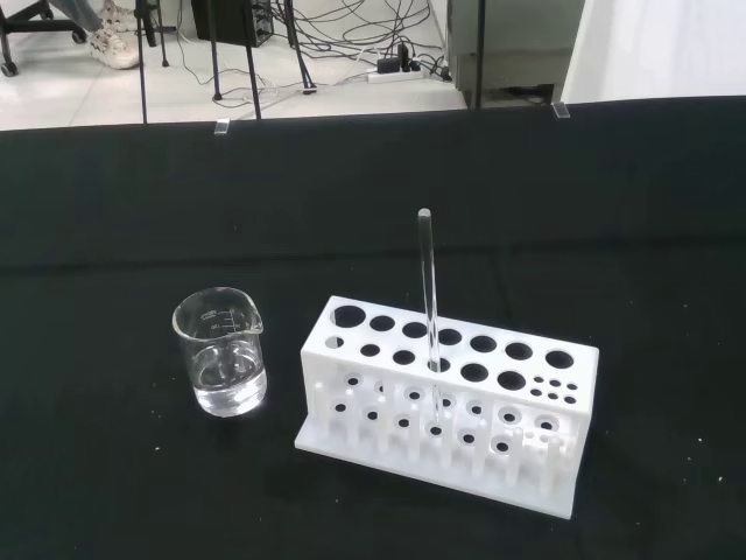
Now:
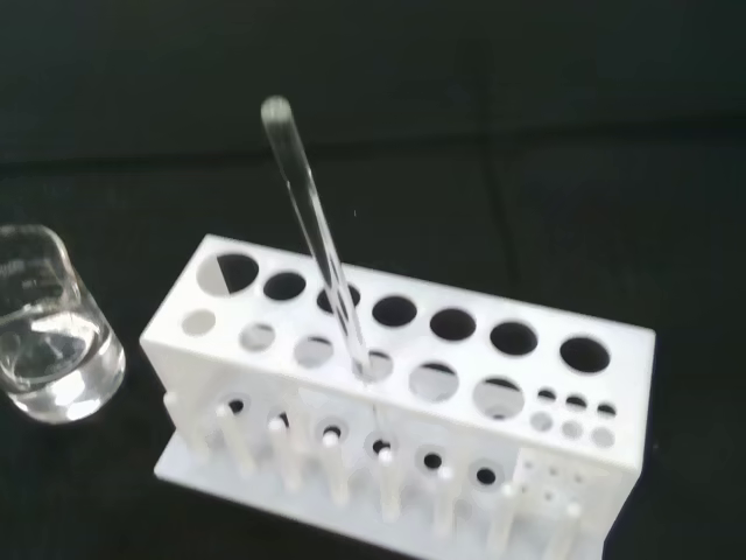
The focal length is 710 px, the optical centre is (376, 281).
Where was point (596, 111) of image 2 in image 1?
[566, 232]
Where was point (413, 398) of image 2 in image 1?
[462, 380]
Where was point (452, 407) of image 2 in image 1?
[485, 385]
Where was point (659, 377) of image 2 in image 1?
[609, 393]
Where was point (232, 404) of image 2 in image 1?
[340, 406]
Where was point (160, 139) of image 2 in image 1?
[270, 246]
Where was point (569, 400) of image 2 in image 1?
[551, 382]
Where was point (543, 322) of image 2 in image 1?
[535, 343]
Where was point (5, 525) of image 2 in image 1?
[201, 474]
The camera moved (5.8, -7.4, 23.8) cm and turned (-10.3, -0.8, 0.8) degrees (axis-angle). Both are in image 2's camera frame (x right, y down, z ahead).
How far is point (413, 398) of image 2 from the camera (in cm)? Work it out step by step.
Match in image 1: (462, 380)
Lens distortion: small
Corrected for the turn = (462, 380) rotated by (10.3, 0.8, -0.8) degrees = (472, 251)
Parallax in y = 251 - 398 = -147 px
Pixels from centre = 251 - 281 = -30 px
Depth = (focal length · move down - pixels from centre · move ahead) / parallax = (710 · (-7.4) - (-30) · 23.8) / (-147) = (-5254 - (-714)) / (-147) = -4540 / (-147) = 30.9 cm
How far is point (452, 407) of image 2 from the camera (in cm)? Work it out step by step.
Match in image 1: (485, 385)
Lens distortion: small
Corrected for the turn = (485, 385) rotated by (10.3, 0.8, -0.8) degrees = (495, 255)
Parallax in y = 255 - 407 = -152 px
Pixels from centre = 255 - 281 = -26 px
Depth = (focal length · move down - pixels from centre · move ahead) / parallax = (710 · (-7.4) - (-26) · 23.8) / (-152) = (-5254 - (-618.8)) / (-152) = -4635.2 / (-152) = 30.5 cm
